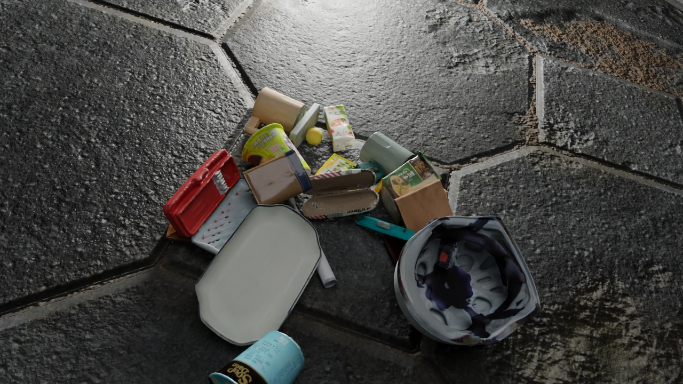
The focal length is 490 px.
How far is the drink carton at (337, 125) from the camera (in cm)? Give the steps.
Edge pixels: (333, 105), (345, 150)
True size ≈ 11.2 cm
Apparent size = √((345 − 333)² + (150 − 105)²) = 47 px
Distance = focal length × true size / apparent size = 490 × 11.2 / 47 = 116.8 cm
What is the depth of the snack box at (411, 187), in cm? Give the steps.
Edge pixels: (411, 158), (451, 215)
True size ≈ 14.9 cm
Apparent size = √((451 − 411)² + (215 − 158)²) = 70 px
Distance = focal length × true size / apparent size = 490 × 14.9 / 70 = 104.3 cm
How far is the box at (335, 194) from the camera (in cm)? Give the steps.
Edge pixels: (302, 204), (378, 195)
True size ≈ 15.7 cm
Apparent size = √((378 − 302)² + (204 − 195)²) = 77 px
Distance = focal length × true size / apparent size = 490 × 15.7 / 77 = 99.9 cm
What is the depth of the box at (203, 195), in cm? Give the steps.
Edge pixels: (234, 159), (169, 231)
True size ≈ 18.4 cm
Apparent size = √((234 − 169)² + (231 − 159)²) = 97 px
Distance = focal length × true size / apparent size = 490 × 18.4 / 97 = 92.9 cm
